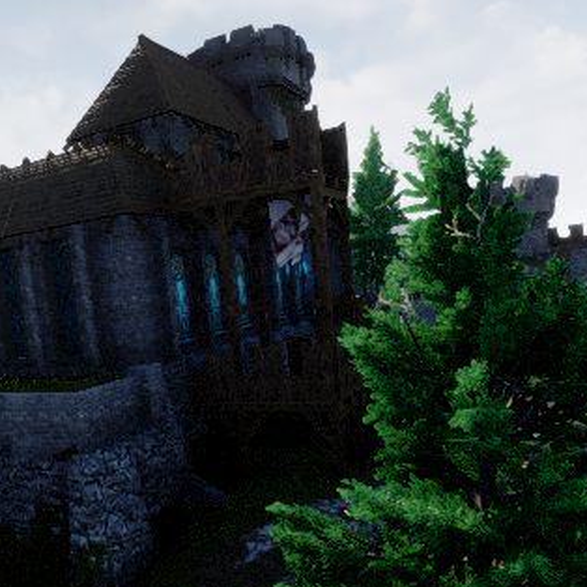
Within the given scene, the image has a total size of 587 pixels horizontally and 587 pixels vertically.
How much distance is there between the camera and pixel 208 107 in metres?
37.0

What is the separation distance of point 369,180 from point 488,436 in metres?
41.0

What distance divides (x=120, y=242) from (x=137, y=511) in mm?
10232

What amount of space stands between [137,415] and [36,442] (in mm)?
3618

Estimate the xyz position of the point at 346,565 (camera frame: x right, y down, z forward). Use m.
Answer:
(0.48, 2.54, 5.42)

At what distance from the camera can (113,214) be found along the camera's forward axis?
2197 centimetres

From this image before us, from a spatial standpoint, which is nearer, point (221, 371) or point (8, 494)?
point (8, 494)

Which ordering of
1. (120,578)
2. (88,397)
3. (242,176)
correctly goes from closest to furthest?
(120,578)
(88,397)
(242,176)

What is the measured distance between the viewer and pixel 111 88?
34397 millimetres

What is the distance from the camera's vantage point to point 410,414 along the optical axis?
580cm

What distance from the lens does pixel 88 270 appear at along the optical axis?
2289 cm

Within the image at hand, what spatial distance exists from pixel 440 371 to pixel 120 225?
19.0 meters

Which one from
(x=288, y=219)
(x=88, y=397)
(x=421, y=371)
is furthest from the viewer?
(x=288, y=219)

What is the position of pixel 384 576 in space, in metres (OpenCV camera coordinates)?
(0.83, 2.66, 5.50)

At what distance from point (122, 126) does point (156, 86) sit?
270cm

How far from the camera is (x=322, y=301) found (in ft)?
72.0

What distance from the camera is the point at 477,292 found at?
17.0 ft

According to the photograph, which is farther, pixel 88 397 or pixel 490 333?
pixel 88 397

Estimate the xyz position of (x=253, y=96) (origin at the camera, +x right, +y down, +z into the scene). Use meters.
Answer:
(-3.30, -14.05, 45.75)

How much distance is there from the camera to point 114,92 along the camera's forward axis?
34049 mm

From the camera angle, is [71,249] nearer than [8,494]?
No

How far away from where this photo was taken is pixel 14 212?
24.7m

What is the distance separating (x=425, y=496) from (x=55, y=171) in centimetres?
2385
